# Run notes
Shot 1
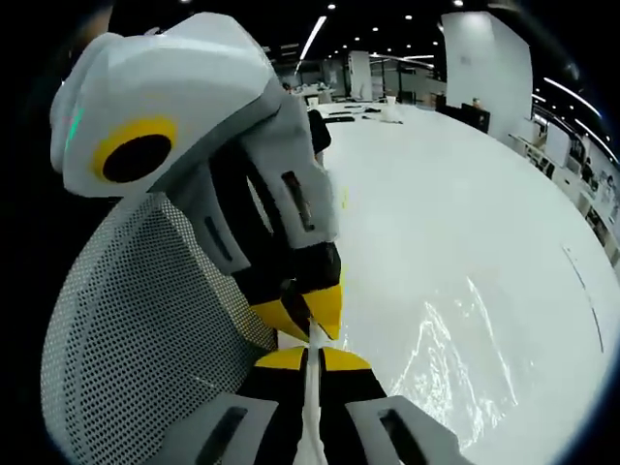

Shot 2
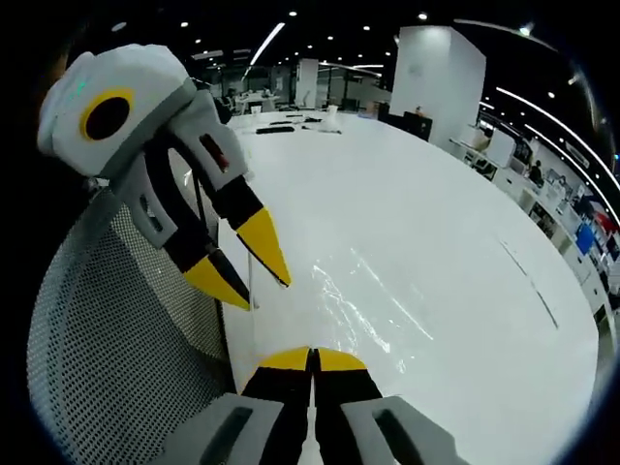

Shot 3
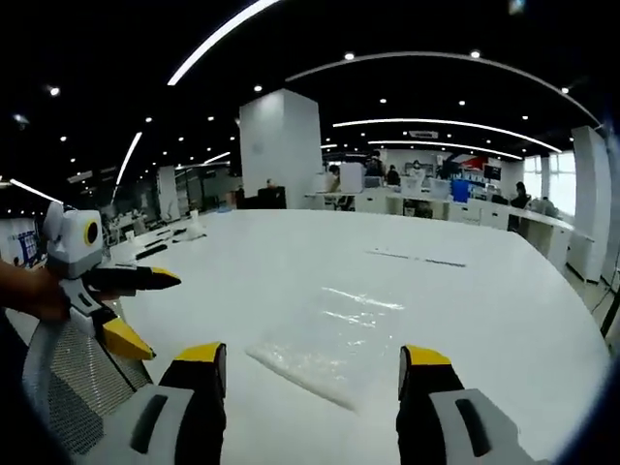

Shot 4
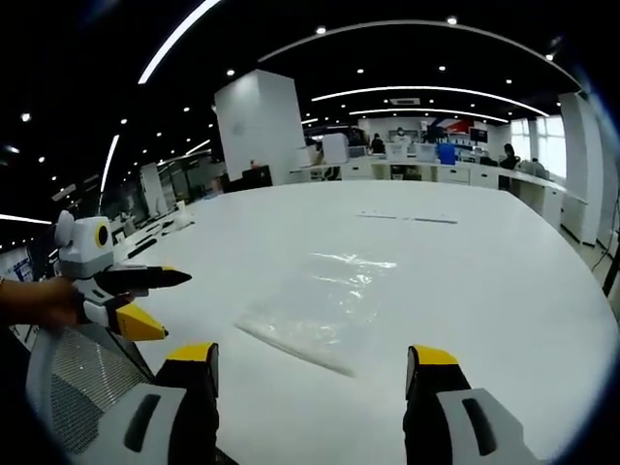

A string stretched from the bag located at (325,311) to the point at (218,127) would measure 344.3 centimeters.
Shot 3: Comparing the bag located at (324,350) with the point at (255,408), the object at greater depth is the bag located at (324,350).
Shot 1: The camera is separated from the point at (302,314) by 12.5 centimeters.
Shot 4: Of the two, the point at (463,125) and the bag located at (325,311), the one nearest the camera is the bag located at (325,311).
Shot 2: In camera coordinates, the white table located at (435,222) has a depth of 36.1 centimeters.
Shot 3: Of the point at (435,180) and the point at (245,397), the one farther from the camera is the point at (435,180).
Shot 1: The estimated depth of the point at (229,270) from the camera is 10.8 centimeters.
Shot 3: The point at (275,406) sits 17.0 centimeters from the camera.
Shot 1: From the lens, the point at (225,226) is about 9.4 centimeters away.
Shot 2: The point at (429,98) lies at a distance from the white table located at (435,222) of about 252.0 centimeters.
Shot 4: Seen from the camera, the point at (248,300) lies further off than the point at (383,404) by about 17.2 centimeters.
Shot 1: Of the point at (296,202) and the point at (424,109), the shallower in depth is the point at (296,202).
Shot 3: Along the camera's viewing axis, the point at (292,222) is 104.8 centimeters out.
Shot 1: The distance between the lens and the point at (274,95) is 6.0 centimeters.
